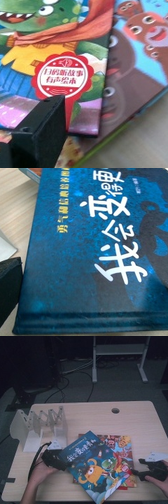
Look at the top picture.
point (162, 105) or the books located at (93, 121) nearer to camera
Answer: The closer one is the books located at (93, 121).
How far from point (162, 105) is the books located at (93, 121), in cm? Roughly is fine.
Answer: approx 7 cm
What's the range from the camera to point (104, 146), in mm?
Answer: Close to 136 mm.
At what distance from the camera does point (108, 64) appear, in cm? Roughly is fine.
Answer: Depth: 13 cm.
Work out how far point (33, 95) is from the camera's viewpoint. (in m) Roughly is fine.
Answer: It's 0.11 m away.
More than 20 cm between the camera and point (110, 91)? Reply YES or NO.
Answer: NO
